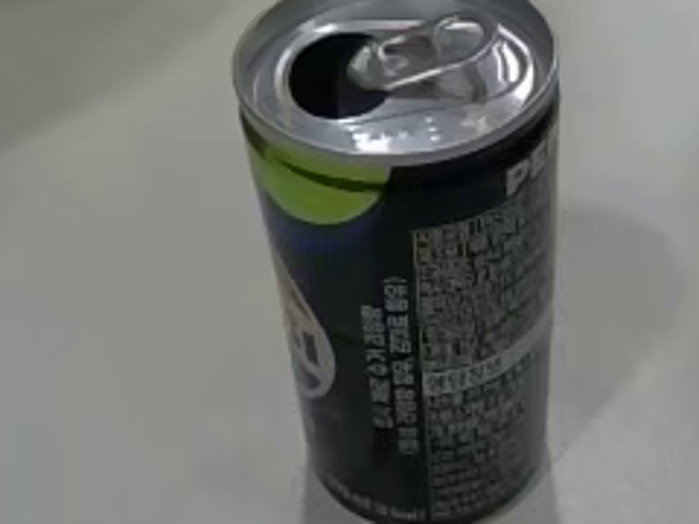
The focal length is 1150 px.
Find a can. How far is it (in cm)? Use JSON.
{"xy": [403, 251], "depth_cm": 17.9}
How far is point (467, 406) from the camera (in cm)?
21.0
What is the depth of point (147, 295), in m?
0.294
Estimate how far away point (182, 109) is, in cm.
34.9
